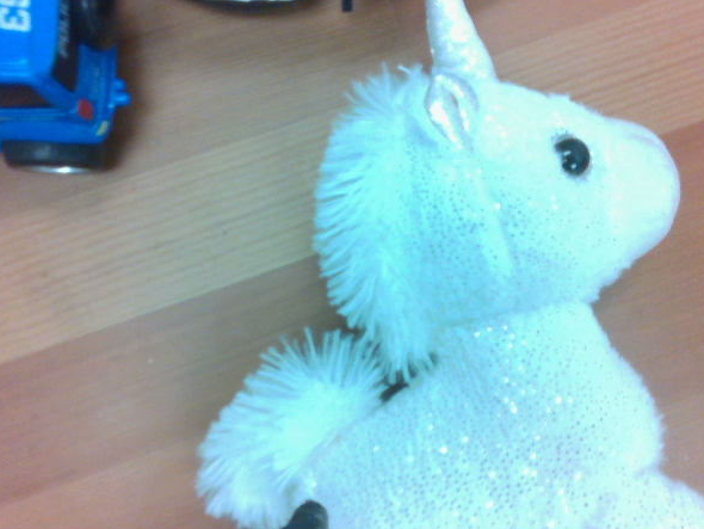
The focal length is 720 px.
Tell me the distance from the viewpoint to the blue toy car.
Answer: 186 millimeters
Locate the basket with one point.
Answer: I don't see the basket anywhere in the frame.
